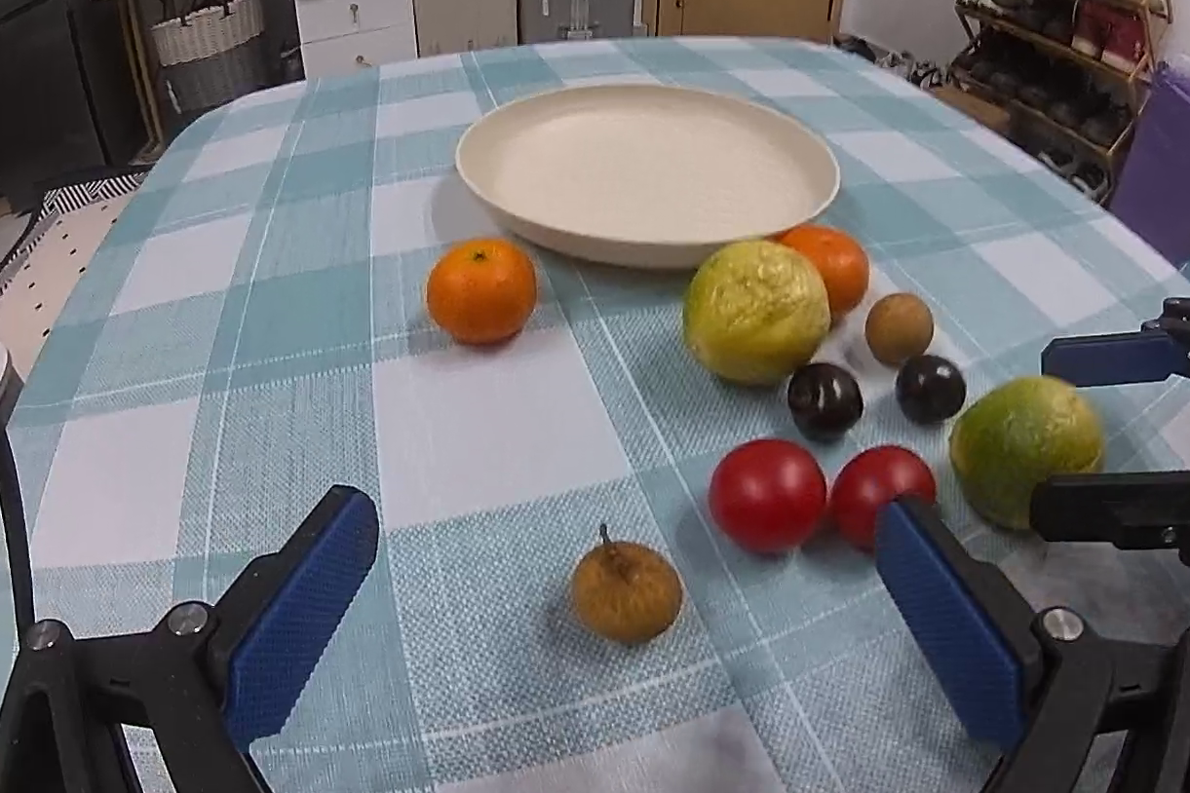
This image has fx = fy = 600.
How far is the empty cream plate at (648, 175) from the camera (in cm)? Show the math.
Real span: about 23.4 cm
Edges: (455, 147), (830, 204)
Apparent span = sqrt((830 - 455)^2 + (204 - 147)^2) = 379 px
Distance from the camera = focal length * real span / apparent span = 600 * 23.4 / 379 = 37.0 cm
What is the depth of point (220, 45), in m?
1.475
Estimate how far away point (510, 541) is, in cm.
19.2
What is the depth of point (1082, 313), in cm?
30.6
